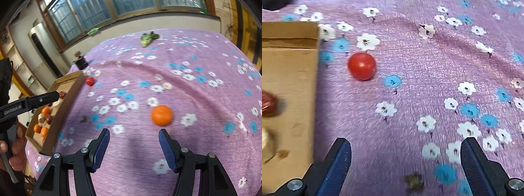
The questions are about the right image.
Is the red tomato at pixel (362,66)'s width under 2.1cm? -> no
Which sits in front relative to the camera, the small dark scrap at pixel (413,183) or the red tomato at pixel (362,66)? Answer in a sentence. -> Comparing the small dark scrap at pixel (413,183) with the red tomato at pixel (362,66), the nearer to the camera is the small dark scrap.
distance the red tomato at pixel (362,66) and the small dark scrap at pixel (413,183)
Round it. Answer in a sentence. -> Measured in 3D, the distance from the red tomato at pixel (362,66) to the small dark scrap at pixel (413,183) is 13cm.
